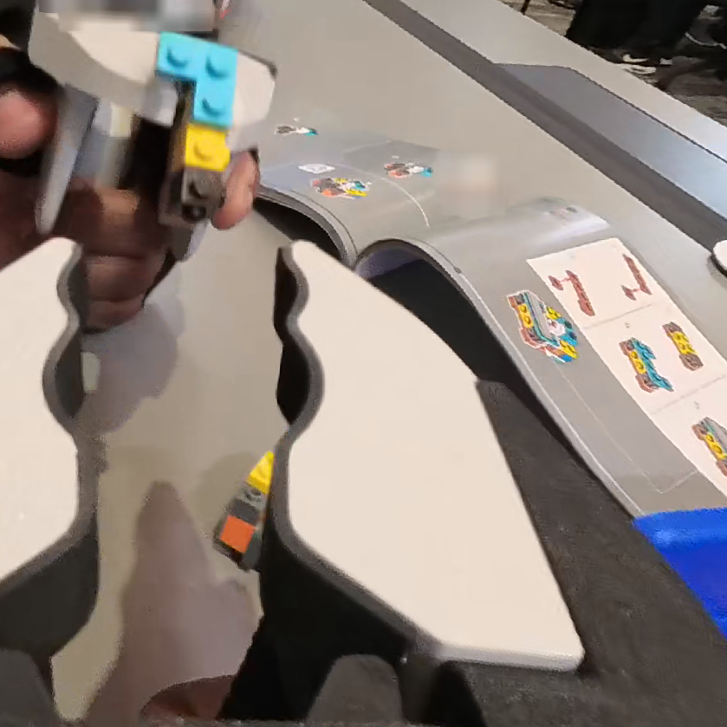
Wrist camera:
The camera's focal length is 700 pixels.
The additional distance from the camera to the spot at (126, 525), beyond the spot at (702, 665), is 130 mm.
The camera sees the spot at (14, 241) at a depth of 228 mm.
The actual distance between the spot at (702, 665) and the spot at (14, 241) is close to 229 mm.
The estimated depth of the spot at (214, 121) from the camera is 129 mm.
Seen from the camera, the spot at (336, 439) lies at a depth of 88 mm.
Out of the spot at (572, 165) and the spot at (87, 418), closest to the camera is the spot at (87, 418).
